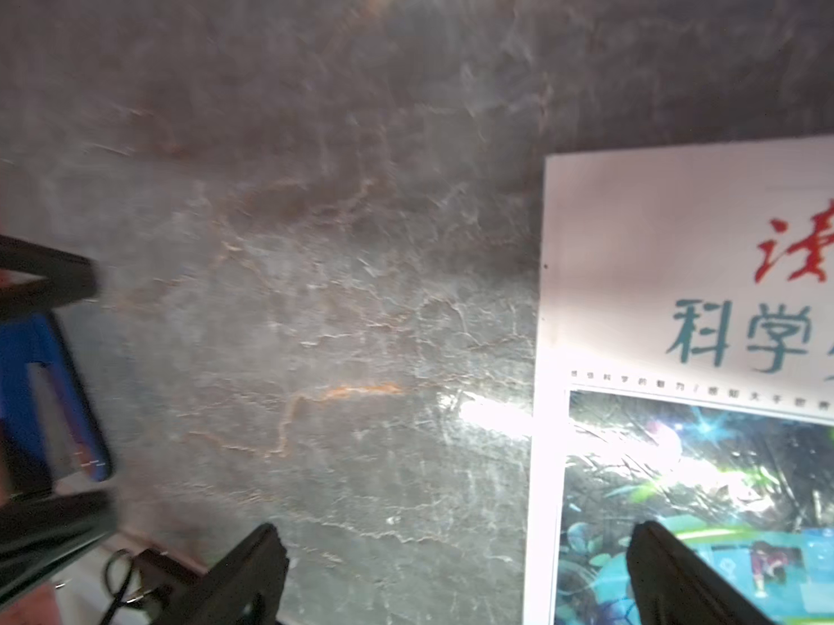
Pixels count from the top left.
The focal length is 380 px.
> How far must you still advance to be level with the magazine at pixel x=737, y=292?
The magazine at pixel x=737, y=292 is 6.2 cm ahead.
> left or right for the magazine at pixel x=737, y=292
Right, no doubt.
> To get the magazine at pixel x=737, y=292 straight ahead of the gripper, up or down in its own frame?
It's up in the gripper's frame.
